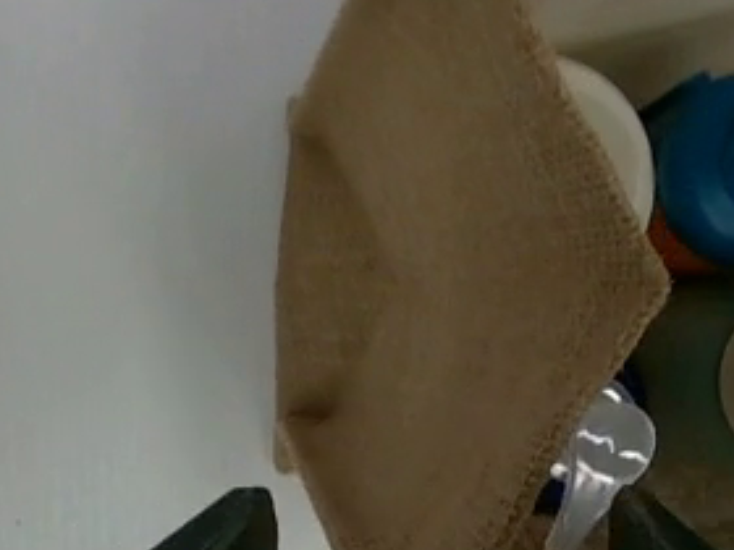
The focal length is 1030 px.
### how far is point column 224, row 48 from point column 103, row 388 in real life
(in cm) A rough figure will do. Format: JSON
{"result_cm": 14}

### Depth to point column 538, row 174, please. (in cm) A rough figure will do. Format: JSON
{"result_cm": 17}

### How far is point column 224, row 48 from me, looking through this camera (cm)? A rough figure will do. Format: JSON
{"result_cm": 42}

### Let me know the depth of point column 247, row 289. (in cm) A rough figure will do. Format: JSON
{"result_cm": 41}

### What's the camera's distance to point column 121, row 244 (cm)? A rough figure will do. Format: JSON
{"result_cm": 41}

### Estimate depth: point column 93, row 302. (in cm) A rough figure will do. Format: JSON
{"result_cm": 41}

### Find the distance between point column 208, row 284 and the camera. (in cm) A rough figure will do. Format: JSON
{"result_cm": 41}

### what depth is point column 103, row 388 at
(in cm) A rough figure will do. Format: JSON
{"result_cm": 40}

